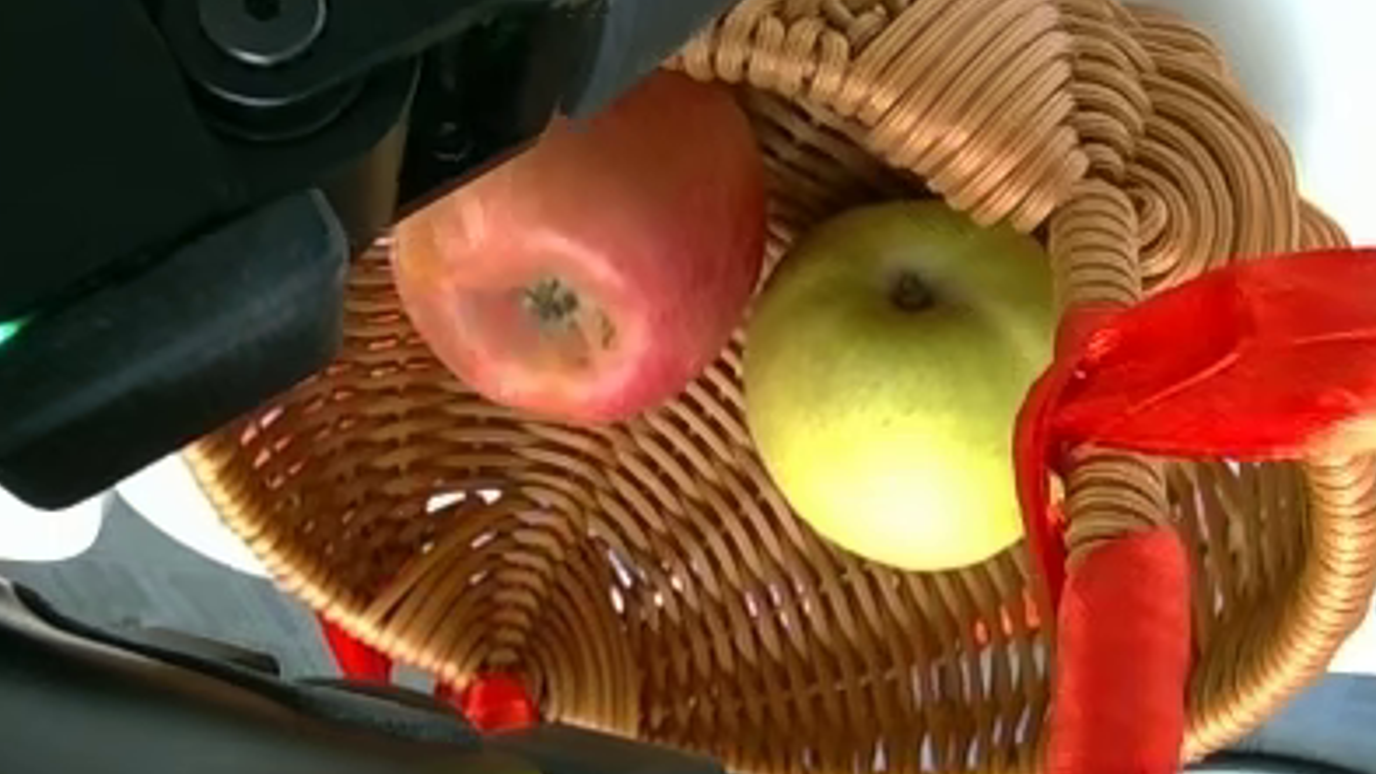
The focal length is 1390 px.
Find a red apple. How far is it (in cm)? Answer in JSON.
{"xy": [579, 281], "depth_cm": 20.7}
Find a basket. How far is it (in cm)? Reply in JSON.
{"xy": [624, 565], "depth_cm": 28.6}
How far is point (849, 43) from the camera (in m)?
0.167
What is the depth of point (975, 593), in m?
0.262
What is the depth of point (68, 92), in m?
0.075
